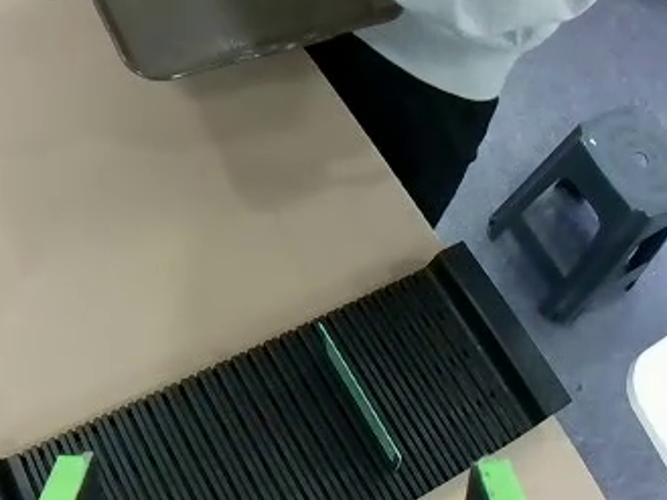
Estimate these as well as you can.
- How far into the scene is the black rack at (230, 480), counting from the camera?
- 554 mm
- Compare the depth of the surface at (25, 290) and the surface at (566, 61); which is closer to the camera?
- The surface at (25, 290)
- Let me check the distance from the black rack at (230, 480) to the surface at (25, 290).
- 257 mm
- From where this photo was taken, how far away is the surface at (39, 100)?
- 727 mm
